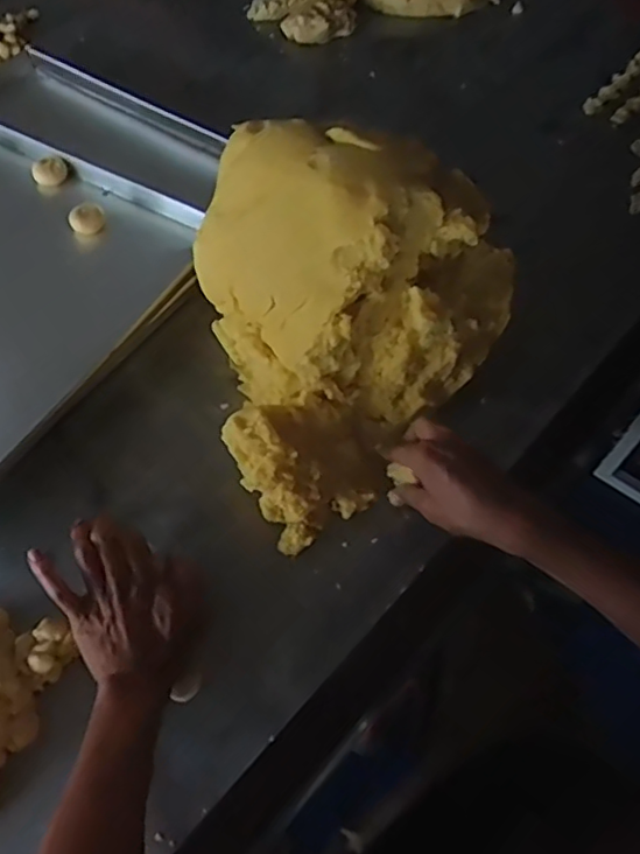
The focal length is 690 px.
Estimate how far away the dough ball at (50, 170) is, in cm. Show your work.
Edges: (31, 171), (69, 171)
True size: about 4.9 cm
Size in pixels = 69 - 31 = 38 px
Distance from the camera = focal length * true size / size in pixels = 690 * 4.9 / 38 = 89.0 cm
